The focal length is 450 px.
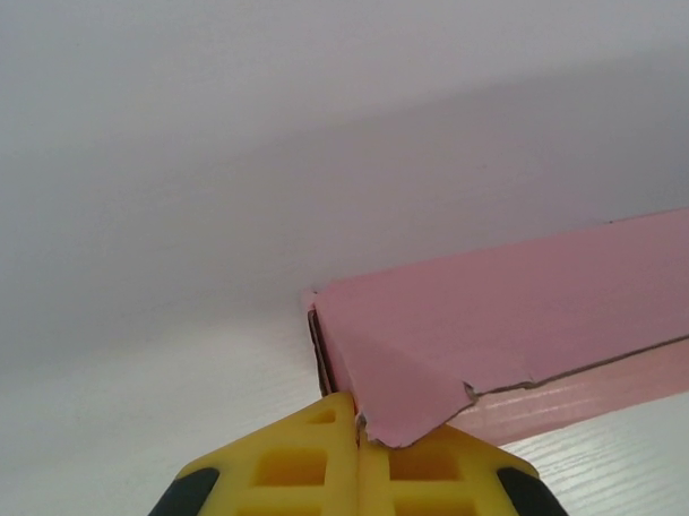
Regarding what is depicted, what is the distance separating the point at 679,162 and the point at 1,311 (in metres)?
0.315

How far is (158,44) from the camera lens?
19.5cm

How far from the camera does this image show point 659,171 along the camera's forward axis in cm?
21.7

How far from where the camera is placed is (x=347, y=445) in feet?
0.230

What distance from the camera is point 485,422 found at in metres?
0.195

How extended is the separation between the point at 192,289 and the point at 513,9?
202mm

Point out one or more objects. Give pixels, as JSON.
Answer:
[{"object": "paper box", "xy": [525, 308]}]

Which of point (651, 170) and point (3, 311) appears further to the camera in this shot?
point (651, 170)

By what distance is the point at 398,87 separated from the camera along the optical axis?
20.6 centimetres

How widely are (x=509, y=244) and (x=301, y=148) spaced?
10.4cm

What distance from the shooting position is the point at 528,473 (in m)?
0.061

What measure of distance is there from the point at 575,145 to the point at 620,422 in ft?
0.429

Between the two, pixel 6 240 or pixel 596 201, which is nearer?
pixel 6 240

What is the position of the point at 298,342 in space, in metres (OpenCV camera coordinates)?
(-0.020, 0.036, 0.189)

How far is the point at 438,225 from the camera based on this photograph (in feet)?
0.660

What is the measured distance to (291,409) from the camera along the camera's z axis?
18.6cm

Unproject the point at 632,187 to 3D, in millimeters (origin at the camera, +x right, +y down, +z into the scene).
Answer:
(140, -34, 214)
